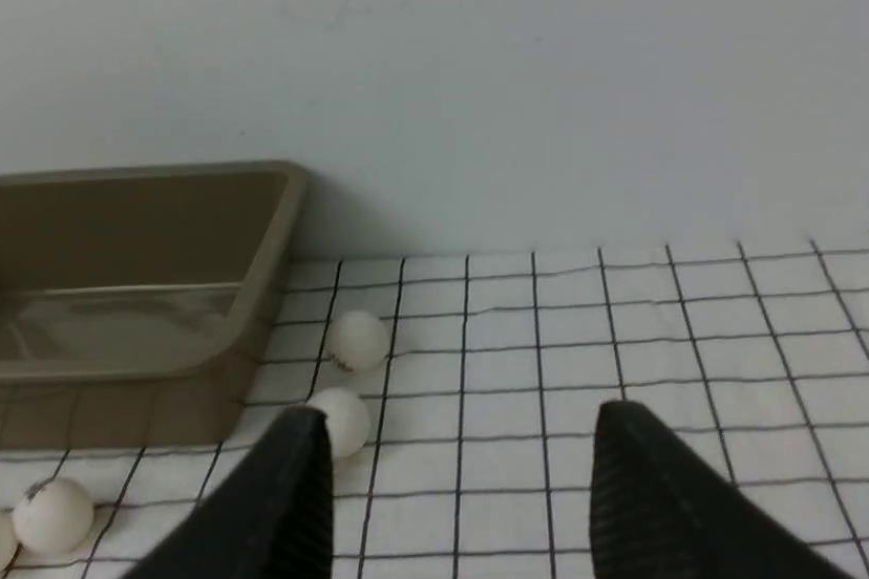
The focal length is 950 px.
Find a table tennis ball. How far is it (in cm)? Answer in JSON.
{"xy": [347, 432], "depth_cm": 53.9}
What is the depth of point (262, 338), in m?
0.64
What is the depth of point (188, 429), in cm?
56.5
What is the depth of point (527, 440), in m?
0.55
